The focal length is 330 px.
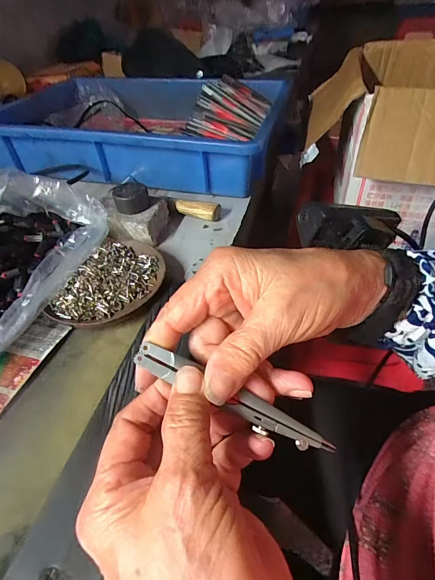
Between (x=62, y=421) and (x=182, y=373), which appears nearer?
(x=182, y=373)

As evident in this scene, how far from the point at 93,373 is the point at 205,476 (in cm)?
15.9

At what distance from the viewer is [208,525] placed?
116 millimetres

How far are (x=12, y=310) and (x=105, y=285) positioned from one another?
0.07 m

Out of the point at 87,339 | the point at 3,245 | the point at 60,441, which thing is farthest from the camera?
the point at 3,245

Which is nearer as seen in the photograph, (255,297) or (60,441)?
(255,297)

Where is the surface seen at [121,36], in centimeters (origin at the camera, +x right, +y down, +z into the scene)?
(-28.6, -75.4, 99.5)

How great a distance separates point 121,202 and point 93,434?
23.5cm

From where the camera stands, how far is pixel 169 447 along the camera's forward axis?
13.9 centimetres

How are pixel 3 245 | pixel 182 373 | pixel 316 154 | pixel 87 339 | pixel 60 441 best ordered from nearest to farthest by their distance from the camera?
pixel 182 373
pixel 60 441
pixel 87 339
pixel 3 245
pixel 316 154

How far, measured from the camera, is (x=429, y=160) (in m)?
0.39

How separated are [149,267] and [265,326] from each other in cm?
18.8

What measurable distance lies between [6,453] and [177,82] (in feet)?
2.06

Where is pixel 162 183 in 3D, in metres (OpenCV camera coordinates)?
(-0.077, -0.148, 0.465)

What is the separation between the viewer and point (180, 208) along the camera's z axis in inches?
16.10

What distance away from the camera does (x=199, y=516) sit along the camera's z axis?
0.12 m

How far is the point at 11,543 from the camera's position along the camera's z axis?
0.590ft

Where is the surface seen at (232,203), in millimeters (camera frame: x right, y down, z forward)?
(20, -113, 435)

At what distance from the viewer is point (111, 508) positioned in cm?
13.4

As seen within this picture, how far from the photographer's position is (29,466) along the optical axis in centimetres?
21.1

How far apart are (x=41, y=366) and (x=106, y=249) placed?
0.13 metres

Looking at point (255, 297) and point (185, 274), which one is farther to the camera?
point (185, 274)

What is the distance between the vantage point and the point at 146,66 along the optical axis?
43.79 inches
